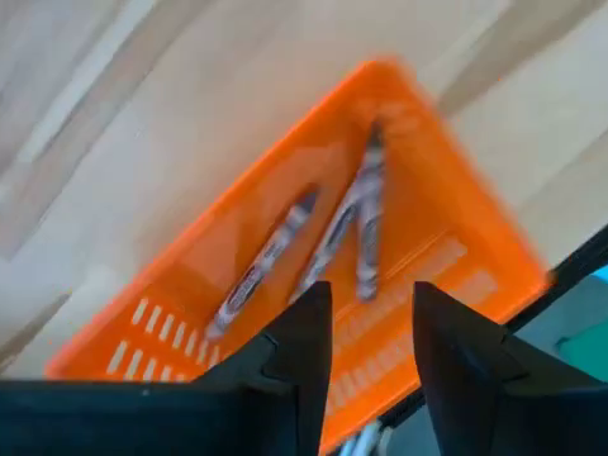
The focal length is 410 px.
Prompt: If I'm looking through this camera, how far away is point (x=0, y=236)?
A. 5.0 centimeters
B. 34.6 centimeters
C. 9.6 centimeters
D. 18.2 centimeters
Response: D. 18.2 centimeters

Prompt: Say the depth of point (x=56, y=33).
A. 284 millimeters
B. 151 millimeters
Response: B. 151 millimeters

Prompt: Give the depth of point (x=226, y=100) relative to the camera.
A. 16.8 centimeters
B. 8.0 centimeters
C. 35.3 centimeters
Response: A. 16.8 centimeters

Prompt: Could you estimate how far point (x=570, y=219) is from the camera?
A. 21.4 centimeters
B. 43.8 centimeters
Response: A. 21.4 centimeters

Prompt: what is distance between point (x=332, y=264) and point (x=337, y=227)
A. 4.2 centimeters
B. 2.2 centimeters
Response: B. 2.2 centimeters

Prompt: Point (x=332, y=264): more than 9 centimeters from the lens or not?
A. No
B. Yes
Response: B. Yes

